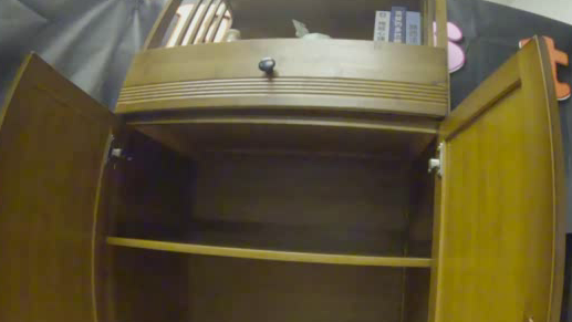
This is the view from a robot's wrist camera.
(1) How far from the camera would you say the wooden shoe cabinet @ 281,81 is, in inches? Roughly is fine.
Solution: About 22 in.
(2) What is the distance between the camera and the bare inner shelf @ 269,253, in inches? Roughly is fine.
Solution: About 20 in.
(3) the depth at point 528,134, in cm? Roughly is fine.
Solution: About 25 cm.
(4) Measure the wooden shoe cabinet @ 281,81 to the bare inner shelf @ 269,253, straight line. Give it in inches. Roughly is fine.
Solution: About 12 in.
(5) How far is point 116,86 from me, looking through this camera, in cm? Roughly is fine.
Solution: About 102 cm.
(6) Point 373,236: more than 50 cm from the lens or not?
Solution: Yep.
